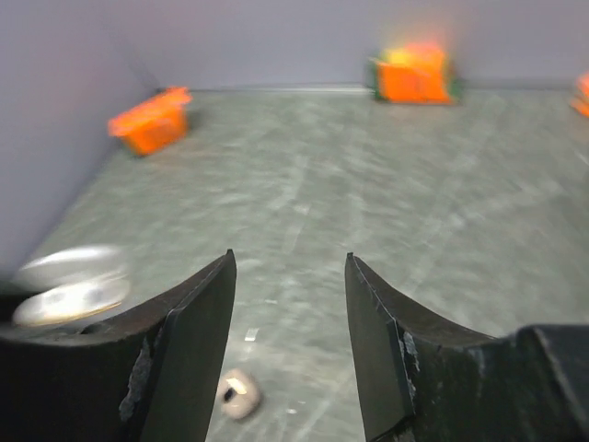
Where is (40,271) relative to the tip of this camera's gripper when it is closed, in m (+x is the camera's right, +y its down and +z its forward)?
(-0.149, 0.012, 0.063)

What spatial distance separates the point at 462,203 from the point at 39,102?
79.7 cm

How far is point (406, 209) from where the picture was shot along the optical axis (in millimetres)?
522

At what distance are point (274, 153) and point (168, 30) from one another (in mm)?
407

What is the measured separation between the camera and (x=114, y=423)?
6.2 centimetres

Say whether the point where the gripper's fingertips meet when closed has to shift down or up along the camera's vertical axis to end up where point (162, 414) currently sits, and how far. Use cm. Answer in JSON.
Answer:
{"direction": "down", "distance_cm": 2.3}

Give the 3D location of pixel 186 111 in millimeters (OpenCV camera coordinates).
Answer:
(-252, -235, 792)

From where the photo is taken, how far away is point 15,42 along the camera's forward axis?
65.7 cm

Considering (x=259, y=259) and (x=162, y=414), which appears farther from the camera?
(x=259, y=259)

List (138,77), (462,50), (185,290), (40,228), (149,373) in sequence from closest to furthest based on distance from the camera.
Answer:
(149,373)
(185,290)
(462,50)
(40,228)
(138,77)

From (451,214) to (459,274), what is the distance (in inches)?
3.63

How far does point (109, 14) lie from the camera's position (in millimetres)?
798

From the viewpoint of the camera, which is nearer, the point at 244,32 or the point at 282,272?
the point at 282,272

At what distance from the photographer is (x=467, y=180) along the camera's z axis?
0.525 m

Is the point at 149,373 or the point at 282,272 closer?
the point at 149,373

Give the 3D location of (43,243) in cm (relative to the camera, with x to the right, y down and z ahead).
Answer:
(-47.8, 4.5, 66.5)

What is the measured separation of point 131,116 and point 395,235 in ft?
1.921

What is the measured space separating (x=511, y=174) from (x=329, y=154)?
10.89 inches

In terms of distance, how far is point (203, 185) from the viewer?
0.649 metres

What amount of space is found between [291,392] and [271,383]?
0.090 ft

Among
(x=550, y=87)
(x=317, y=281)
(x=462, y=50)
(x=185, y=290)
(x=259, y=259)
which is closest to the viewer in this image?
(x=185, y=290)

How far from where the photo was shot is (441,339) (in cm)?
6.7

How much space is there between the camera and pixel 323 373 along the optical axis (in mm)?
424

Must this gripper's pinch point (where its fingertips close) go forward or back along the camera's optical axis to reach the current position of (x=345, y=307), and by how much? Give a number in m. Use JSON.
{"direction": "forward", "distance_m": 0.314}

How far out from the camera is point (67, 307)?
0.652ft

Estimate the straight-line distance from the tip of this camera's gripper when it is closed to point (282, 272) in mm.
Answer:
369

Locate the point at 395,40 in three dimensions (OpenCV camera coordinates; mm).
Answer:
(174, -328, 663)
